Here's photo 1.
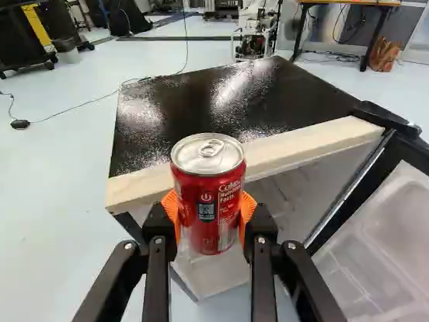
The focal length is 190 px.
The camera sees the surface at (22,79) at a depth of 294 cm.
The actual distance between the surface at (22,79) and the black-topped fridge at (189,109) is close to 419 cm.
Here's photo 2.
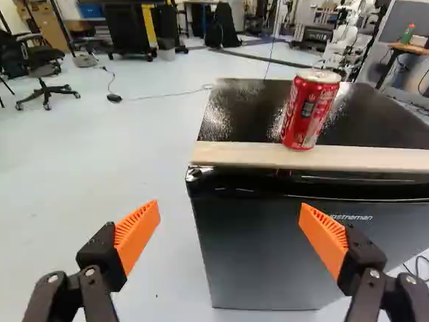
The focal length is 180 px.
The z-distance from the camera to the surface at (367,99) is 42 cm.
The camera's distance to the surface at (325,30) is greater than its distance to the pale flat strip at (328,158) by 440 cm.
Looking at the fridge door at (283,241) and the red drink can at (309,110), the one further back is the fridge door.
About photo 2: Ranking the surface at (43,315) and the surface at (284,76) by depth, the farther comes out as the surface at (284,76).
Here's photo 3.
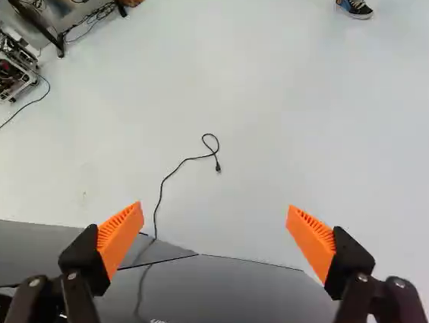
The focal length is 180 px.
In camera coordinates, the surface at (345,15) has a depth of 133 cm.
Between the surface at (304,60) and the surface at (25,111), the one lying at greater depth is the surface at (25,111).
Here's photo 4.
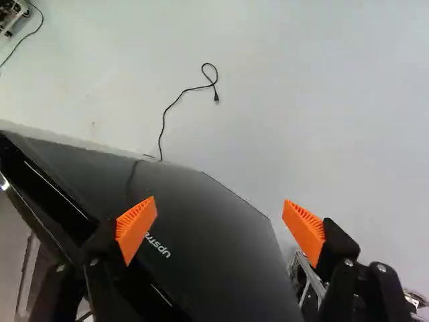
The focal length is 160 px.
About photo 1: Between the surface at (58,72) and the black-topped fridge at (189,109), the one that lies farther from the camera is the surface at (58,72).
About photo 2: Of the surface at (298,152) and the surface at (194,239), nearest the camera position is the surface at (298,152).
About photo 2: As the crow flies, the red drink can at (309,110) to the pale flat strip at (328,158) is 8 cm.
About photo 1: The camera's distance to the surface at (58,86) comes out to 261 cm.
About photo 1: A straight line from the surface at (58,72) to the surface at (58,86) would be 72 cm long.
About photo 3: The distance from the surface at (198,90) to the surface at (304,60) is 76 cm.
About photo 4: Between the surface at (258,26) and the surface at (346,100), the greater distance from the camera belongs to the surface at (258,26).
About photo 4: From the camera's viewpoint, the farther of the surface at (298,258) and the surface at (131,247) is the surface at (298,258).
